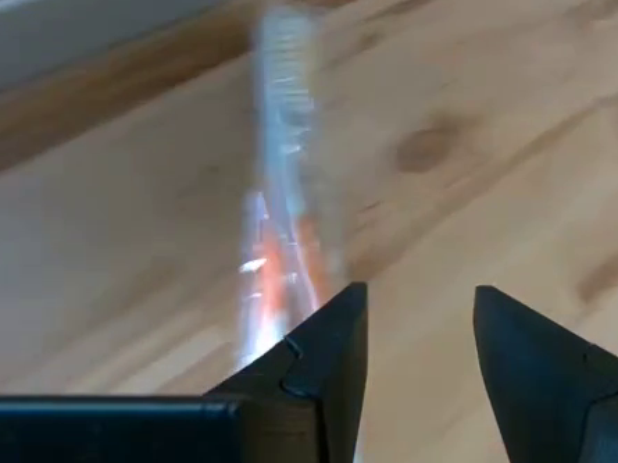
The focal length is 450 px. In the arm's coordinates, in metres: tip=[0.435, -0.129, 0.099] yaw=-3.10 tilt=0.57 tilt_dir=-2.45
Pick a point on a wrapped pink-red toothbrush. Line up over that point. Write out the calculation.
Wrapped pink-red toothbrush: at (278, 239)
Going straight down, the gripper lands at: (316, 275)
Error right in the image ≈ -0.015 m
Error up in the image ≈ 0.014 m
Image right, in the arm's axes = (cos(yaw), sin(yaw)) = (cos(-3.10), sin(-3.10)) = (-0.999, -0.042)
Image up, in the arm's axes = (-sin(yaw), cos(yaw)) = (0.042, -0.999)
Move = error right * image right + error up * image up = -0.015 * (-0.999, -0.042) + 0.014 * (0.042, -0.999) = (0.016, -0.013) m
Goal = tip + move = (0.435, -0.129) + (0.016, -0.013) = (0.451, -0.142) m
Length of the move = sqrt(0.016^2 + (-0.013)^2) = 0.021 m
Lined up to begin with (within 0.02 m)? 0.021 >= 0.02, so no
